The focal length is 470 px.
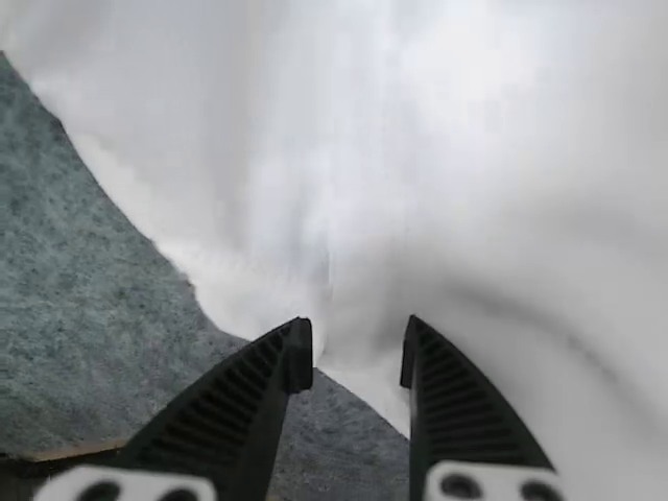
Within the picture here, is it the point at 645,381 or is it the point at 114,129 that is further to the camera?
the point at 645,381

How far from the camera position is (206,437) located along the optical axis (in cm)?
8.5

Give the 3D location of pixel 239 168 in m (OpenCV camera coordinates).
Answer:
(-0.026, -0.020, 0.115)

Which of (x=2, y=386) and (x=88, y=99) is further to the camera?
(x=2, y=386)

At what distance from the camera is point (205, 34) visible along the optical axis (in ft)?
0.332

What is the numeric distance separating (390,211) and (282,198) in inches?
1.10

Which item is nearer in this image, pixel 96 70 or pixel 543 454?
pixel 543 454

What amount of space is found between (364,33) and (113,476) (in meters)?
0.094

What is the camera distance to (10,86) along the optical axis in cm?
10.6

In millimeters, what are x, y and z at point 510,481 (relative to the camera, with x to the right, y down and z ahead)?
(26, 36, 74)

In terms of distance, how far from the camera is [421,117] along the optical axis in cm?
11.0

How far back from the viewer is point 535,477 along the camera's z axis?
75 millimetres

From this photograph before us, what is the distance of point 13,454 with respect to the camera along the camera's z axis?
6.87 inches

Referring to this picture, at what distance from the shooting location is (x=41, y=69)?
0.339 ft

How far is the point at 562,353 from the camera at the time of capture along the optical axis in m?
0.133

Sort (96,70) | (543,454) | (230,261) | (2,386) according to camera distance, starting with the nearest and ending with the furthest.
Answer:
(543,454) → (96,70) → (230,261) → (2,386)

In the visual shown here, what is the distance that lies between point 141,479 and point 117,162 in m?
0.076

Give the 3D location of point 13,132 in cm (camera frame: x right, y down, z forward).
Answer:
(-7.9, -2.8, 11.2)

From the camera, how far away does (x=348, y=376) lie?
0.146 meters

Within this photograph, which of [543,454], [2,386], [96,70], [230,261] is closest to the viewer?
[543,454]

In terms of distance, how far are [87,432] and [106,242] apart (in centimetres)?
8.2

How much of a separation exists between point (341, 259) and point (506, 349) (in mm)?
53

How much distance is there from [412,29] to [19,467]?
0.668 feet
